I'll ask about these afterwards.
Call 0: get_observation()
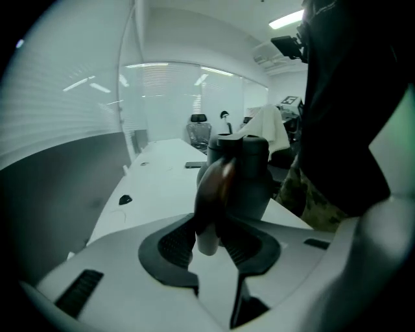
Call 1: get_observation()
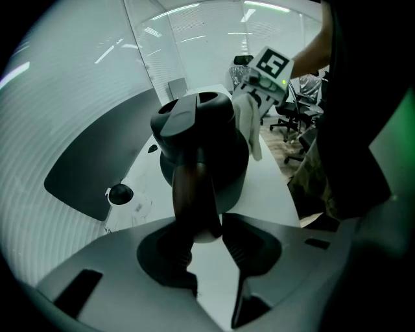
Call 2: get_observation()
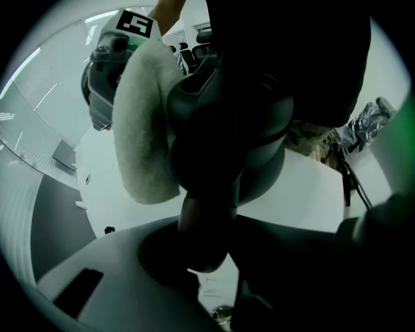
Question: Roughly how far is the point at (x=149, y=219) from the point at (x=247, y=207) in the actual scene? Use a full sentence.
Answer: From the point at (x=149, y=219) to the point at (x=247, y=207) it is 26 cm.

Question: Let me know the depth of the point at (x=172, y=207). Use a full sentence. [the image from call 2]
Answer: In camera coordinates, the point at (x=172, y=207) has a depth of 24 cm.

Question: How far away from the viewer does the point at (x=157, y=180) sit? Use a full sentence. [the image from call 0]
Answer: Looking through the camera, the point at (x=157, y=180) is about 46 cm away.

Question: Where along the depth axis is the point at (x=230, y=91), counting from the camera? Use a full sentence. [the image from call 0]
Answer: The camera is separated from the point at (x=230, y=91) by 223 cm.

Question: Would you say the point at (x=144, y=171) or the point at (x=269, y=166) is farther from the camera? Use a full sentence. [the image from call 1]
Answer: Of the two, the point at (x=144, y=171) and the point at (x=269, y=166), the farther is the point at (x=144, y=171).

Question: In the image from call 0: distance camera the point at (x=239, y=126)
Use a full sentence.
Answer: The distance between the lens and the point at (x=239, y=126) is 269 cm.

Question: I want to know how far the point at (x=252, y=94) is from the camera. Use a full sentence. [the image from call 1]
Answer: The point at (x=252, y=94) is at a depth of 19 cm.

